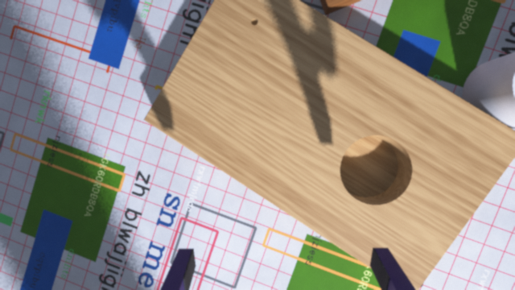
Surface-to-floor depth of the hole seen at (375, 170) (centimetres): 2.3
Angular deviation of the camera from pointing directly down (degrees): 6
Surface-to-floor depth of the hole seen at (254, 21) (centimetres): 0.3
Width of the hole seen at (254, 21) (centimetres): 0.4
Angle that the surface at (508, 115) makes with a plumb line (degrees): 0
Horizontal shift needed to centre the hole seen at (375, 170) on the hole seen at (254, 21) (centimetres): 12.5
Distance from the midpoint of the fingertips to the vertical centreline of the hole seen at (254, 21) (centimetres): 13.6
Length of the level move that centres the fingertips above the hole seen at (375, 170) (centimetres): 7.1
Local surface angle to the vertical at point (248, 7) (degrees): 90
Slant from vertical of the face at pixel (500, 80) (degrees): 0
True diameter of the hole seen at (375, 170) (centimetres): 4.5
